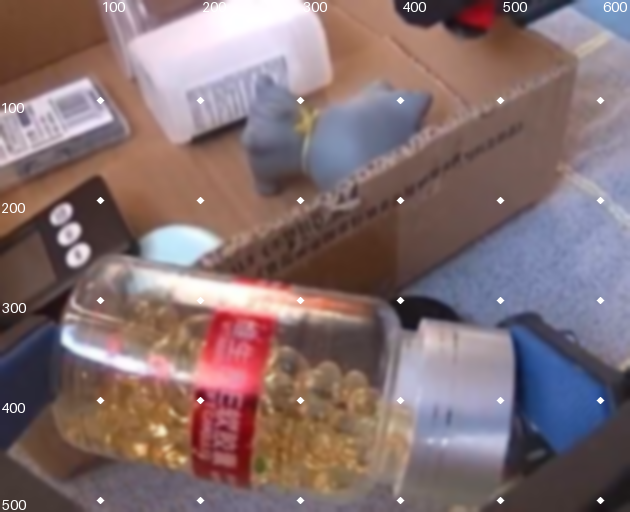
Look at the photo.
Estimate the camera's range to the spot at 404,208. 25.5 centimetres
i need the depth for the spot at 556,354 12.3 centimetres
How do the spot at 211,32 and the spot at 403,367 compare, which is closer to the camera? The spot at 403,367
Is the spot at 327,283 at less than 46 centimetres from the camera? Yes
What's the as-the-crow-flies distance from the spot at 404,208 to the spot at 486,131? 4.1 centimetres
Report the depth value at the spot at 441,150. 24.6 centimetres
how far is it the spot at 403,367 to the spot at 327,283 12.6 centimetres
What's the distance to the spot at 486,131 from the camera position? 25.5 centimetres
